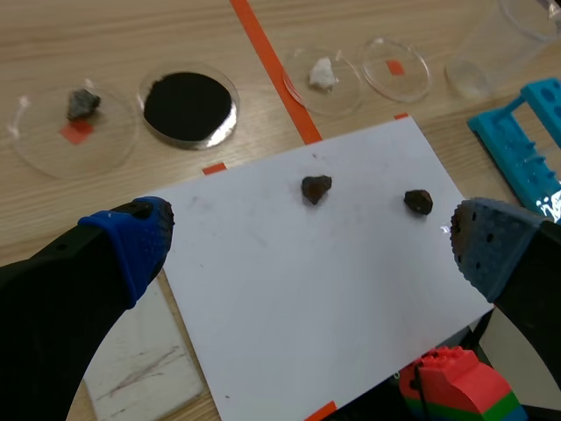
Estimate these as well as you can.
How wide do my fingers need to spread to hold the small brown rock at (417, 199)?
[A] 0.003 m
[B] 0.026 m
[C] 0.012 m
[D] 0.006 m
B
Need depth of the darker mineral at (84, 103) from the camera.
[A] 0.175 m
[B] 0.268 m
B
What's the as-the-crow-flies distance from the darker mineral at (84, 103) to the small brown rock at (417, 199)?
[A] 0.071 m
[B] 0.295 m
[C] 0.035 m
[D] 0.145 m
B
